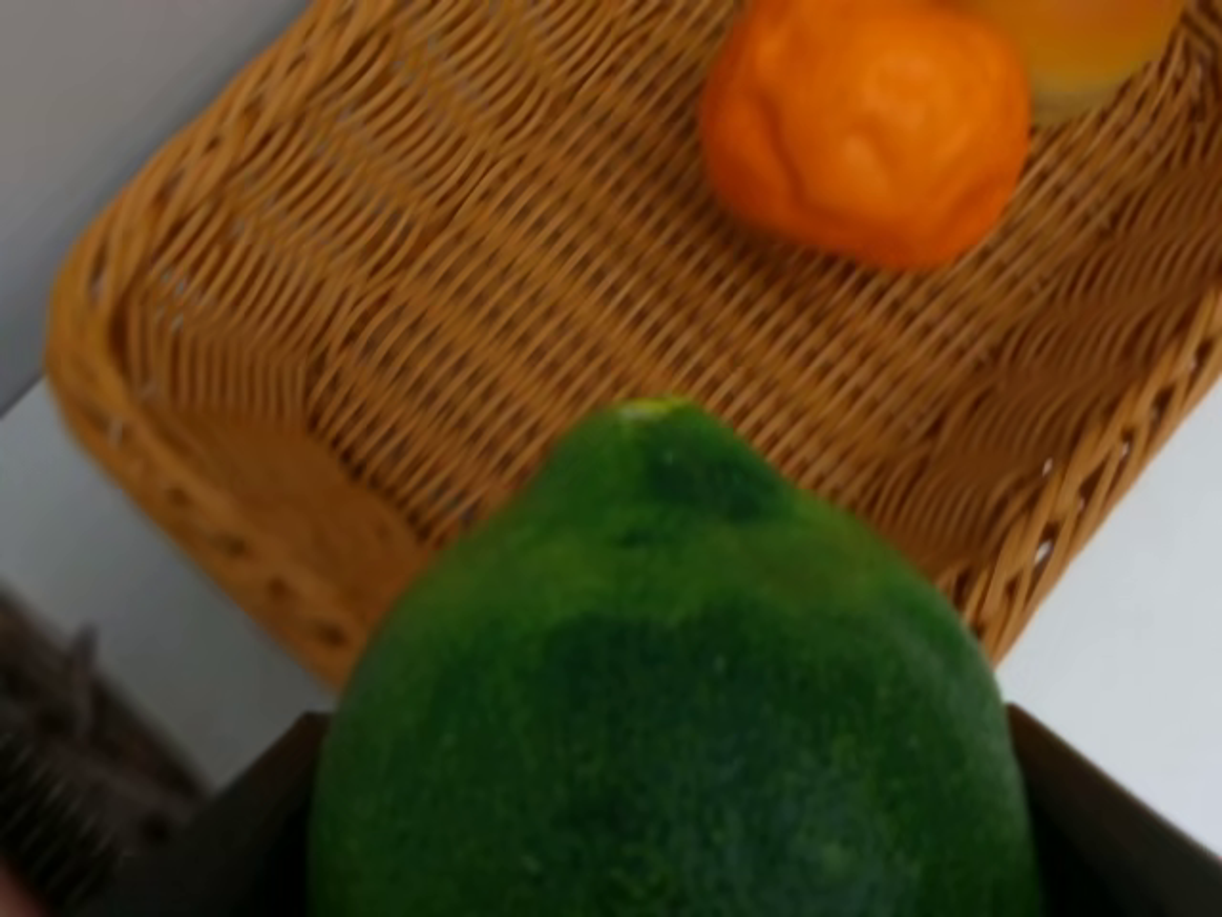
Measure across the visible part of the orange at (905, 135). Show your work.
Real size ≈ 6.4 cm
Opposite edges: (699, 135), (1028, 135)
Apparent size = 1028 − 699 = 329 px
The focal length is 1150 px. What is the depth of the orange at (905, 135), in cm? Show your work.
Depth = focal length × real size ÷ apparent size = 1150 × 6.4 ÷ 329 = 22.4 cm
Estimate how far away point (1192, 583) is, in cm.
29.0
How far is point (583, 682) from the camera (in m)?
0.08
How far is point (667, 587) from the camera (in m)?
0.09
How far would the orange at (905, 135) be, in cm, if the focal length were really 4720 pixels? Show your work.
Depth = focal length × real size ÷ apparent size = 4720 × 6.4 ÷ 329 = 91.8 cm
